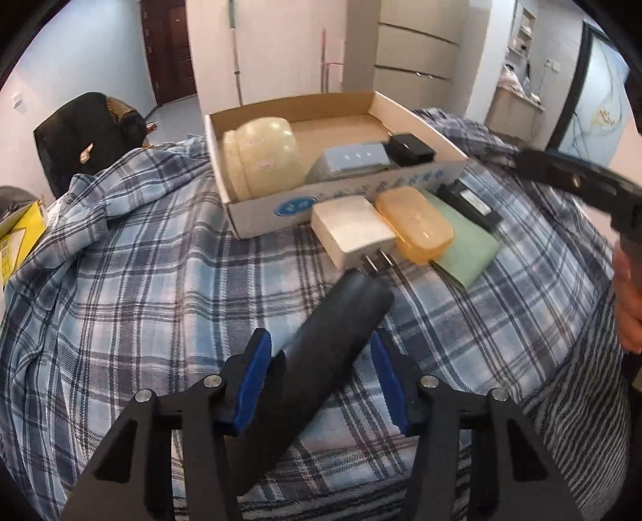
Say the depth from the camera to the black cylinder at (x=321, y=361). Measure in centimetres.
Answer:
11.8 cm
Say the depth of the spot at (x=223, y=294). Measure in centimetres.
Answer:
15.5 cm
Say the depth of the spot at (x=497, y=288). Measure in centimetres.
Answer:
16.5 cm
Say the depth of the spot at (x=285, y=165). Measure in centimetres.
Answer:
14.8 cm
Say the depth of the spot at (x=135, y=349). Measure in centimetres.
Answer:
12.6 cm
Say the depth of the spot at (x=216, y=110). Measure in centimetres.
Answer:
124.3 cm
